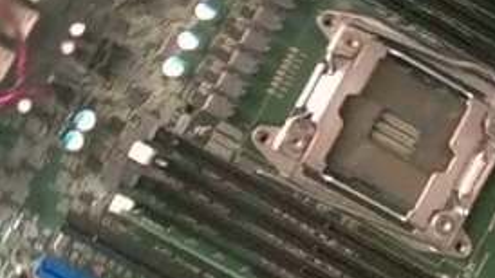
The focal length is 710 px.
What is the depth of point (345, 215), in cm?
29.8
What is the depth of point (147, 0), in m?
0.296
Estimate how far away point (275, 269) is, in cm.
29.5
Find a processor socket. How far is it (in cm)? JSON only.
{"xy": [398, 132], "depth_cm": 30.0}
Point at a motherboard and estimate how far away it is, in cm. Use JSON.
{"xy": [329, 147], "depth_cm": 29.1}
